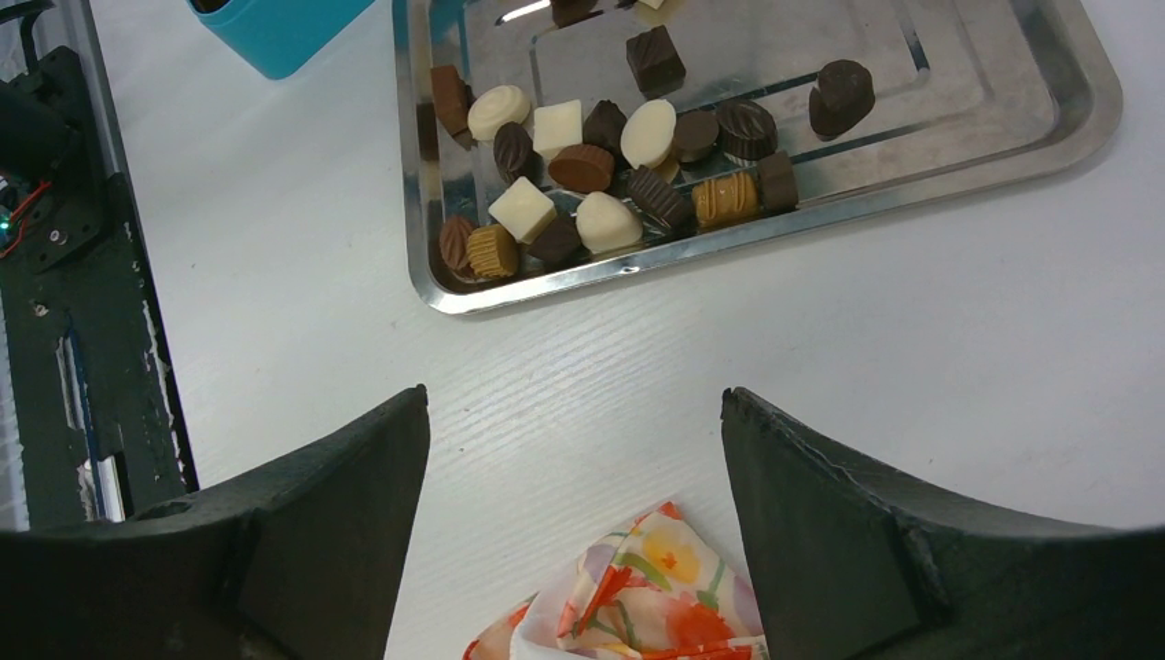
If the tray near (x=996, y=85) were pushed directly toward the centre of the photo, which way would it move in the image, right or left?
left
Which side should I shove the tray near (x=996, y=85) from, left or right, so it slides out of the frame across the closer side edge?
left
